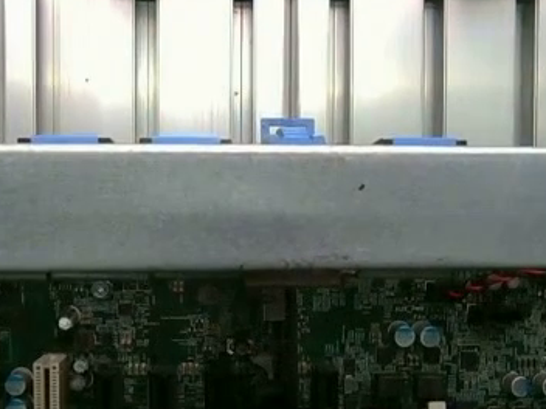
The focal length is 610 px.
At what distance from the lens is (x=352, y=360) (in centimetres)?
23.4

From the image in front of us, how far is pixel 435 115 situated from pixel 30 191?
0.695ft

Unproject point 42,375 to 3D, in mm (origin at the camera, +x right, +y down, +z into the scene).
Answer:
(-82, 61, 209)

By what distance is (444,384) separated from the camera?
0.773 ft

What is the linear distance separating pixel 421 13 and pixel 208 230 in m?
0.211

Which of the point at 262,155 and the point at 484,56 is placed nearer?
the point at 262,155

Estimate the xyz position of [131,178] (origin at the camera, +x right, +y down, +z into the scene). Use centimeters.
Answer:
(-1.9, -0.3, 8.0)

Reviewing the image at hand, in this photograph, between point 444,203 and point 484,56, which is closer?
point 444,203

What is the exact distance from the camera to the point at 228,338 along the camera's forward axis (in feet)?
0.756

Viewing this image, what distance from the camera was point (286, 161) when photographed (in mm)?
83

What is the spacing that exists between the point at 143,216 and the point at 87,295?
0.519 ft

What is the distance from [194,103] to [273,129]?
13.4cm

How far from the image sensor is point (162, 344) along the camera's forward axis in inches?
8.97

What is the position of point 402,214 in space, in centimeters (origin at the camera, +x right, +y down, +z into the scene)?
(1.8, 0.1, 8.4)

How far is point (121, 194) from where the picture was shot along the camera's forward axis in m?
0.080

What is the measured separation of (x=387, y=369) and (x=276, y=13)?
0.494ft

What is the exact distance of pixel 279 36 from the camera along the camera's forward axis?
0.256 metres

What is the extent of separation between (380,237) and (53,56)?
8.01 inches

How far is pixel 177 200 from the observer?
0.265ft

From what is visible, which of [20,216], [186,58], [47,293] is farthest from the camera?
[186,58]

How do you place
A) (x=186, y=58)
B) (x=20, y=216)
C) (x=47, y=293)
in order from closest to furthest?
1. (x=20, y=216)
2. (x=47, y=293)
3. (x=186, y=58)

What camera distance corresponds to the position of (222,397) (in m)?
0.228

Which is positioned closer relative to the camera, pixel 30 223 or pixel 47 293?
pixel 30 223
